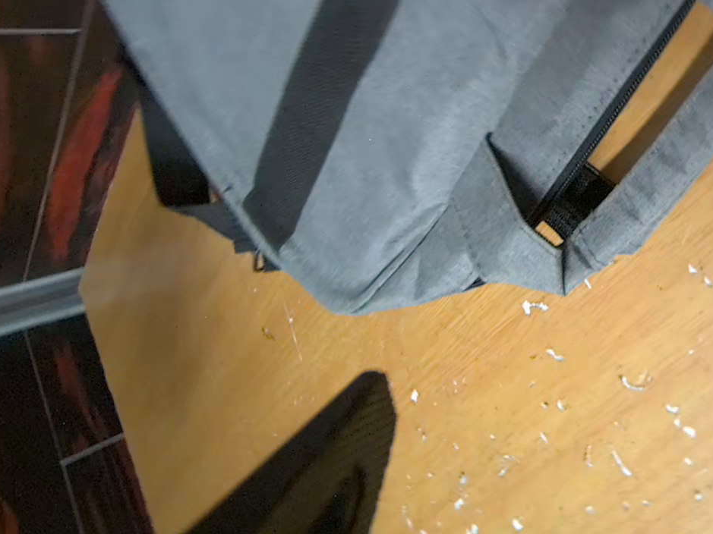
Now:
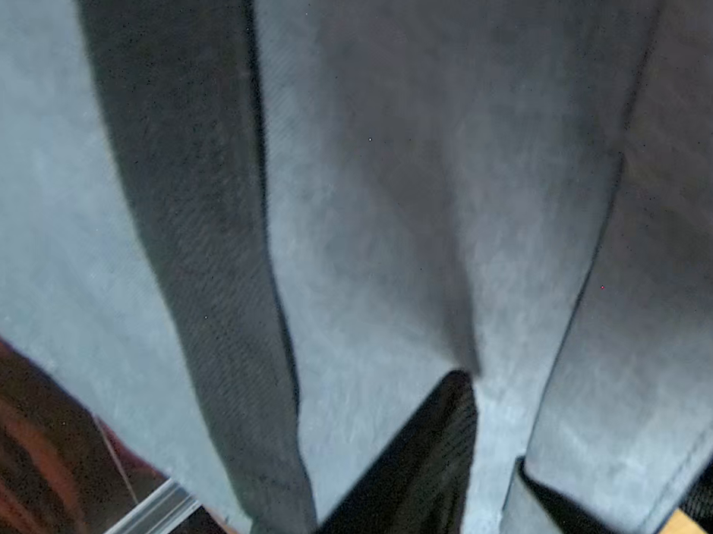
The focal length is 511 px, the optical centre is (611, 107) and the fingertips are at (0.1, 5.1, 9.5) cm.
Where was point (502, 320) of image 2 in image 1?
[532, 1]
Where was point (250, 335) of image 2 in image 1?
out of view
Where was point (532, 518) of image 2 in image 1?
[484, 167]
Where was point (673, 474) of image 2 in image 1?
[580, 128]
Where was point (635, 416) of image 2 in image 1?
[575, 75]
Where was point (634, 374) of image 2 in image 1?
[585, 42]
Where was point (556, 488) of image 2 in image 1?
[504, 149]
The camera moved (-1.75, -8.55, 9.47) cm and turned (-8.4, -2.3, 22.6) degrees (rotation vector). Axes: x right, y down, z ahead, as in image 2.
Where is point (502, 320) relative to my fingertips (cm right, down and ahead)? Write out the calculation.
Same point in image 1: (532, 1)
Lens distortion: small, but non-square pixels can throw off triangulation
Depth by eye: about 9.4 cm
Right of the camera: about -2.0 cm
Down from the camera: about 3.7 cm
Offset = (right, down, depth) - fingertips = (-2.0, 3.7, 9.4) - (0.1, 5.1, 9.5) = (-2.1, -1.4, -0.1) cm
Between the fingers? maybe
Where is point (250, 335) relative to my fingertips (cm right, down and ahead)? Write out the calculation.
Same point in image 1: out of view, so can't triangulate
Depth by eye: about 12.6 cm
Right of the camera: about -8.9 cm
Down from the camera: about 5.3 cm
Offset = (right, down, depth) - fingertips = (-8.9, 5.3, 12.6) - (0.1, 5.1, 9.5) = (-9.0, 0.2, 3.1) cm
Between the fingers? no
